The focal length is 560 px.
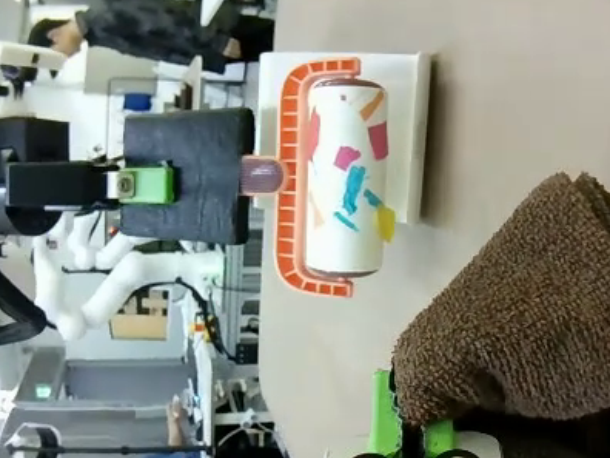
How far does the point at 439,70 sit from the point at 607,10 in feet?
0.462

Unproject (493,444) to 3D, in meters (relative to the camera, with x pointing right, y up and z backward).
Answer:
(0.041, -0.046, -0.111)

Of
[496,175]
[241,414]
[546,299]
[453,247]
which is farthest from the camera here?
[241,414]

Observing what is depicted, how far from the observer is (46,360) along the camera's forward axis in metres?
5.365

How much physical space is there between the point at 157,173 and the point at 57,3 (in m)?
6.159

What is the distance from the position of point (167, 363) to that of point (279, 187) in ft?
18.568

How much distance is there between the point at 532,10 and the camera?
0.772ft

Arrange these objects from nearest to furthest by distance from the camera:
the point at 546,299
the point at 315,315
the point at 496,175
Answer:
the point at 546,299 < the point at 496,175 < the point at 315,315

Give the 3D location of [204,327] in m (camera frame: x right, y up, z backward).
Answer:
(-0.415, -0.404, -2.262)

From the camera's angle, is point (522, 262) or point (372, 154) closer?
point (522, 262)

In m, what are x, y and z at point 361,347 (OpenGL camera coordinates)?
(0.045, -0.095, -0.441)

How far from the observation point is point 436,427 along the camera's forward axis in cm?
11.2

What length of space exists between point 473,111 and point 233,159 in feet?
0.456

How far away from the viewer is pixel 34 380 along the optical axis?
5.131m

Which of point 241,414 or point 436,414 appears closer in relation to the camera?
point 436,414

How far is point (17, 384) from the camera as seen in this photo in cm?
507.2

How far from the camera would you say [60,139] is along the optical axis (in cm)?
39.0

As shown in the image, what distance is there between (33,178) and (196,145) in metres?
0.105

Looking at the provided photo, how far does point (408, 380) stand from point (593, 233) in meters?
0.051

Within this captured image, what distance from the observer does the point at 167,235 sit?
0.342 m

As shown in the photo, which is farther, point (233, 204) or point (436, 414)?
point (233, 204)

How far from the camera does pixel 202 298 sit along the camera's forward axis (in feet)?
7.646

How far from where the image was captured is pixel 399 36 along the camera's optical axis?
374mm
